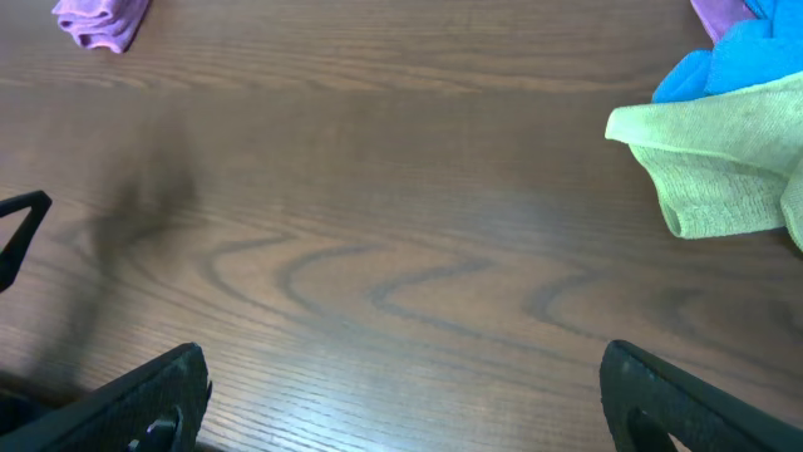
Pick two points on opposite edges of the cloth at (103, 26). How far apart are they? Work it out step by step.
Physical span: about 10.4 cm
Edges: (60, 26), (137, 26)
Span in pixels = 137 - 60 = 77 px
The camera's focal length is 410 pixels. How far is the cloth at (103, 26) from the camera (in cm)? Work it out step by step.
Distance = focal length * physical span / span in pixels = 410 * 10.4 / 77 = 55.4 cm
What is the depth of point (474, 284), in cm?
35.6
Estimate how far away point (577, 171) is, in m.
0.37
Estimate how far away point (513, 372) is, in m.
0.33
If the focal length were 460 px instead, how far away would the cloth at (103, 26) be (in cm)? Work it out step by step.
Distance = focal length * physical span / span in pixels = 460 * 10.4 / 77 = 62.1 cm
